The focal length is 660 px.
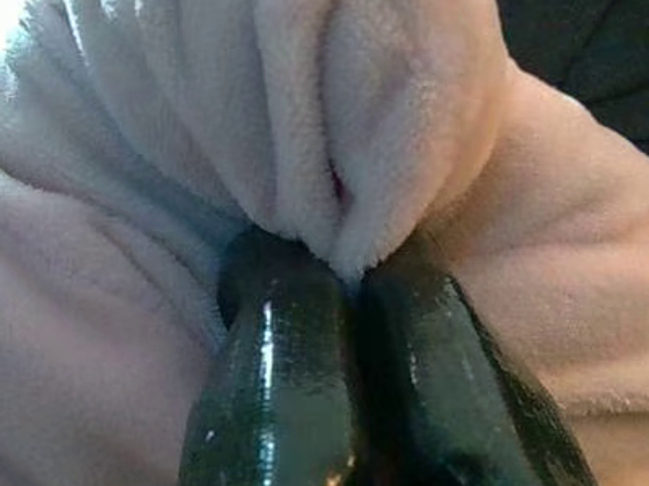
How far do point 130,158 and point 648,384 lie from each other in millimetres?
83

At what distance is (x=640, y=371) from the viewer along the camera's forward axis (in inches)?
3.94

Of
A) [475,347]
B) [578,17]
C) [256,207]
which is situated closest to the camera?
[475,347]

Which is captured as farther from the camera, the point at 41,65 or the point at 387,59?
the point at 41,65

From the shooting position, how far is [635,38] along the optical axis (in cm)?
47.4

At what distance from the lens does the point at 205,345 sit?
94 mm

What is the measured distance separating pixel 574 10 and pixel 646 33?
0.050 meters

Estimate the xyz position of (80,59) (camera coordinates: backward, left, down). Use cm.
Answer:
(-10.1, 3.9, -3.0)

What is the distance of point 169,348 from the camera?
0.093m

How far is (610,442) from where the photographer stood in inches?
3.94

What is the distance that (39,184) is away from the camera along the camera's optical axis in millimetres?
102

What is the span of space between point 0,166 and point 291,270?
5.9 centimetres

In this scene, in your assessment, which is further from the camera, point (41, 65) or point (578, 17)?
point (578, 17)

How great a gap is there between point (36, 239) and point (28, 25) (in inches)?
1.51

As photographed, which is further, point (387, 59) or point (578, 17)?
point (578, 17)

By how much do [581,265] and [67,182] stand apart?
8.1 cm

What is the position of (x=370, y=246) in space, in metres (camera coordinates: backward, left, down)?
(-0.080, -0.005, 0.000)

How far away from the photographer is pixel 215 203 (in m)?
0.094

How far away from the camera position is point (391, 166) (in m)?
0.079

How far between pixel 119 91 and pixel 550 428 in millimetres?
72

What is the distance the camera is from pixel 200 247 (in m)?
0.096

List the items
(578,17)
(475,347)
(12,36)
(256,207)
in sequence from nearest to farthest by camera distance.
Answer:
(475,347) < (256,207) < (12,36) < (578,17)

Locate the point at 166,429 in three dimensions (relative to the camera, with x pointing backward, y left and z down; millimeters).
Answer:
(-88, 22, 25)
